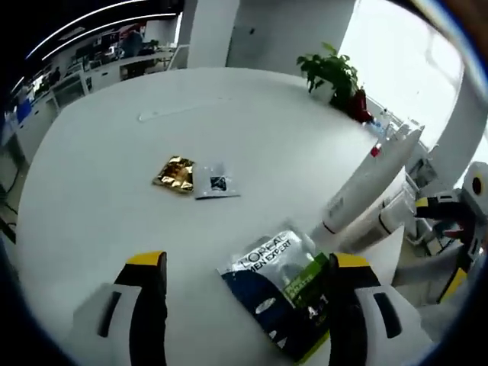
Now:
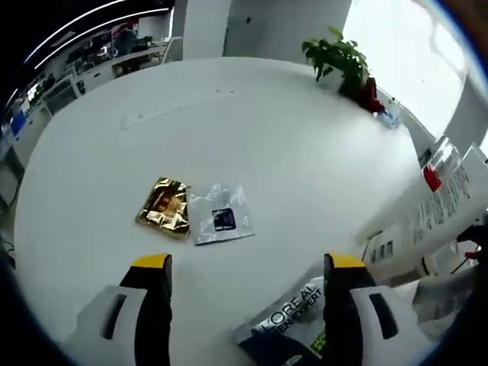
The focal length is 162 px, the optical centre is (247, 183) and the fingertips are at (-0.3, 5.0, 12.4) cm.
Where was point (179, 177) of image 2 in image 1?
[187, 156]
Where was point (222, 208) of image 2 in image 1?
[218, 176]
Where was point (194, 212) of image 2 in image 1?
[197, 178]
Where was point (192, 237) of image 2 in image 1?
[194, 194]
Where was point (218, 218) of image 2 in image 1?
[214, 182]
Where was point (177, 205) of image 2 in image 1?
[185, 173]
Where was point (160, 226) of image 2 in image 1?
[171, 186]
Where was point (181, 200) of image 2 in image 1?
[188, 170]
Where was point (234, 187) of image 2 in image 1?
[228, 166]
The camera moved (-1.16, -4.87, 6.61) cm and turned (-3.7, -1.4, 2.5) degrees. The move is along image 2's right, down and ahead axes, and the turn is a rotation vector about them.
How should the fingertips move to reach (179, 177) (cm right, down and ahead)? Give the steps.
Match in image 1: (187, 156)
Lens distortion: small
Without the rotation = (187, 156) rotated by (3.7, 1.4, -2.5) degrees = (189, 148)
Parallax in y = 148 - 177 = -29 px
Pixels from centre = 148 - 183 = -35 px
Depth = (focal length * move down - pixels from centre * move ahead) / parallax = (162 * (-4.87) - (-35) * 6.61) / (-29) = (-788.94 - (-231.35)) / (-29) = -557.59 / (-29) = 19.2 cm
Right of the camera: about -8.6 cm
Down from the camera: about -0.8 cm
Offset = (right, down, depth) - fingertips = (-8.6, -0.8, 19.2) - (-0.3, 5.0, 12.4) = (-8.3, -5.8, 6.8) cm
Would closing now pinch that exact spot? no
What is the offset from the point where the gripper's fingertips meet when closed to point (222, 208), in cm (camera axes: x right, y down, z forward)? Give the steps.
Match in image 1: (218, 176)
Lens distortion: small
Without the rotation = (218, 176) rotated by (3.7, 1.4, -2.5) degrees = (221, 167)
Parallax in y = 167 - 208 = -41 px
Pixels from centre = 167 - 183 = -16 px
Depth = (focal length * move down - pixels from centre * move ahead) / parallax = (162 * (-4.87) - (-16) * 6.61) / (-41) = (-788.94 - (-105.76)) / (-41) = -683.18 / (-41) = 16.7 cm
Right of the camera = (x - centre x) * depth / focal length = (222 - 247) * 16.7 / 162 = -2.6 cm
Down from the camera = (y - centre y) * depth / focal length = (208 - 183) * 16.7 / 162 = 2.6 cm
Offset = (right, down, depth) - fingertips = (-2.6, 2.6, 16.7) - (-0.3, 5.0, 12.4) = (-2.3, -2.4, 4.3) cm
Would closing now pinch that exact spot? no
